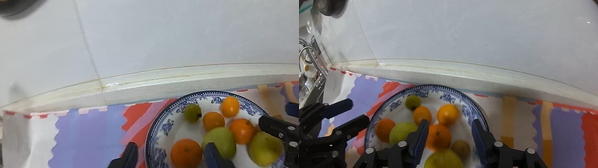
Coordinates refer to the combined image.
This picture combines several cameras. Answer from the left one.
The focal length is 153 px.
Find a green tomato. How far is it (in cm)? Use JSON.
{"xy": [192, 112], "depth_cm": 23.9}
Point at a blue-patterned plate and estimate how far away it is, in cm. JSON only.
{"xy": [159, 137], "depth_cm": 22.4}
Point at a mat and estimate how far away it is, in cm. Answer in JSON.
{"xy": [79, 137], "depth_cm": 23.5}
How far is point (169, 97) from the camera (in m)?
0.282
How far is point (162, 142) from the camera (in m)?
0.219
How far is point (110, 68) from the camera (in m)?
0.240
